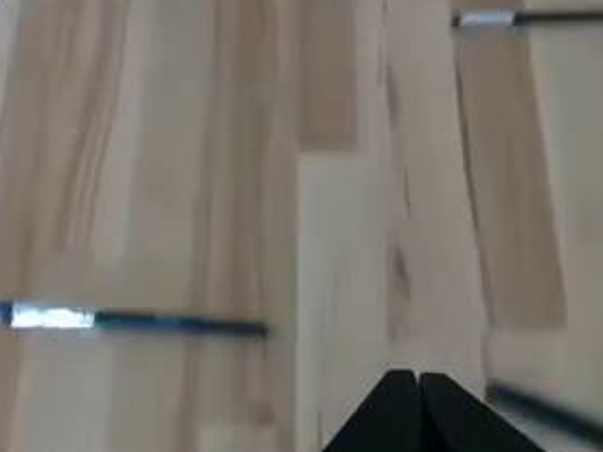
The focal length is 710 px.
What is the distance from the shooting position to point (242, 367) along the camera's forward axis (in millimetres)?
338

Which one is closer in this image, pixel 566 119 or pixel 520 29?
pixel 566 119

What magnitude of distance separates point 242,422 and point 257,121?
0.536ft

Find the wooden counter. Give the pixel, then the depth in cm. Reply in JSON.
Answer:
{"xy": [205, 148], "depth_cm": 39.3}

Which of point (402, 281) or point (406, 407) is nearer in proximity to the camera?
point (406, 407)

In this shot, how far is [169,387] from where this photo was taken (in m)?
0.336

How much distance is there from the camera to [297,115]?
15.63 inches

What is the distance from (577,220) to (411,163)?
0.091 m

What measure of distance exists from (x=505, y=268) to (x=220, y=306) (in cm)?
14.3

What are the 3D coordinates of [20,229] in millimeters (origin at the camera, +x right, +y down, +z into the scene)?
(-143, 3, 380)

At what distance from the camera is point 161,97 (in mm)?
409

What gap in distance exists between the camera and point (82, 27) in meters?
0.435

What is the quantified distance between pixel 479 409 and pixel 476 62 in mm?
345

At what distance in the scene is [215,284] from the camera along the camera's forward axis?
357 mm

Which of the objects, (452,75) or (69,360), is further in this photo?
(452,75)

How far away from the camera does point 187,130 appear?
39.9cm

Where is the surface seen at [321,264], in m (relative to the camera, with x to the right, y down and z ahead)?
(0.011, 0.020, 0.357)

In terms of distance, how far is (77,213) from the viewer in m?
0.381
